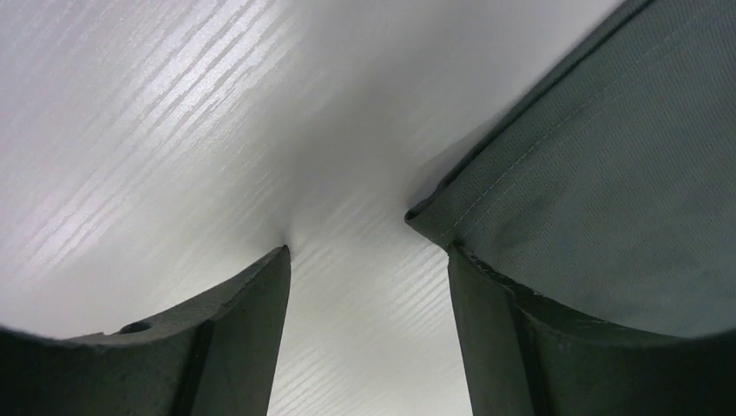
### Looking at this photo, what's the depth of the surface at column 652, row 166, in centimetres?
Estimated at 15.2 cm.

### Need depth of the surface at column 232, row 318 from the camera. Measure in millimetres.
Somewhere near 86 mm.

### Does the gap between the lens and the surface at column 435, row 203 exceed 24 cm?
no

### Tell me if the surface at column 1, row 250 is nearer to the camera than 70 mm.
no

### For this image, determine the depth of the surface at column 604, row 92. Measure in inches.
Roughly 5.3 in.

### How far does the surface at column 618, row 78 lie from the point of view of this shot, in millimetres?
About 134 mm from the camera.

